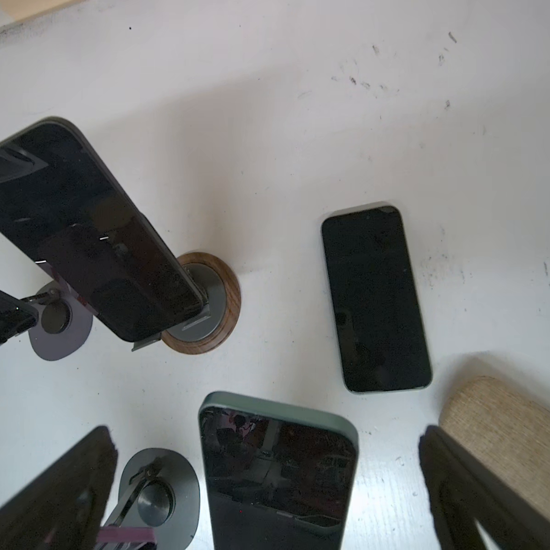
lateral move to align with the flat phone	94 millimeters right
viewer distance to the flat phone	263 millimeters
